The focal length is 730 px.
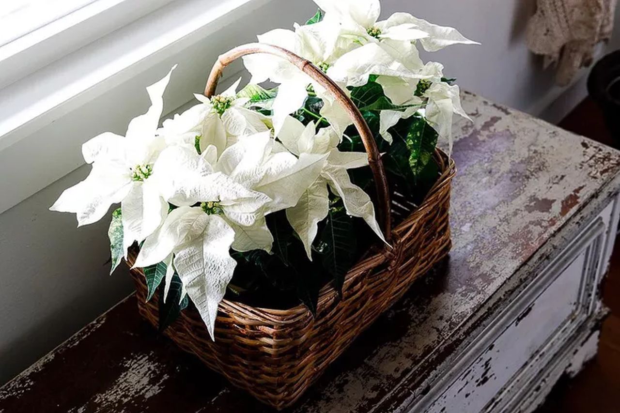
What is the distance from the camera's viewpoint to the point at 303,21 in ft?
3.57

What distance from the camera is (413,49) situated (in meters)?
0.77

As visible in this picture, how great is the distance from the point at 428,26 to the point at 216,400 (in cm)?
48

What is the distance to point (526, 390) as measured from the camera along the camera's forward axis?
1.19m

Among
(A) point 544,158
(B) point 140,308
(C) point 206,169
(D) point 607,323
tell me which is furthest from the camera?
(D) point 607,323

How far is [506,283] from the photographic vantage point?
925 mm

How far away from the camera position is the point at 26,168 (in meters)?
0.82

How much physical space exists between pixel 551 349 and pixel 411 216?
0.55 m

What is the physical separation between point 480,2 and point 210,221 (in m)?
0.95

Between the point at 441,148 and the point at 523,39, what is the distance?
0.62 metres

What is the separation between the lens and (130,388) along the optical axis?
0.86 metres

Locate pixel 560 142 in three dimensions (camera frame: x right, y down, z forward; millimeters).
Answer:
(386, -99, 1125)

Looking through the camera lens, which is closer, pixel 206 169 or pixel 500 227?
pixel 206 169

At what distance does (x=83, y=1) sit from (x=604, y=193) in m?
0.76

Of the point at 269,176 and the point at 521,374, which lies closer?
the point at 269,176

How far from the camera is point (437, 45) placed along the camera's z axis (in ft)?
2.57

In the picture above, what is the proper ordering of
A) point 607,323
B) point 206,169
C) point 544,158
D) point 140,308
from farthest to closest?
point 607,323, point 544,158, point 140,308, point 206,169

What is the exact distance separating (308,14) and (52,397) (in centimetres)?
64

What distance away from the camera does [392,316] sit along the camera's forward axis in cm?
91

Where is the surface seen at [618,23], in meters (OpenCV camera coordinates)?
(0.83, -0.49, 1.95)

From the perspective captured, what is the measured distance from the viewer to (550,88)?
186cm

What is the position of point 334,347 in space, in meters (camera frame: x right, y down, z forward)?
(0.03, 0.16, 0.82)
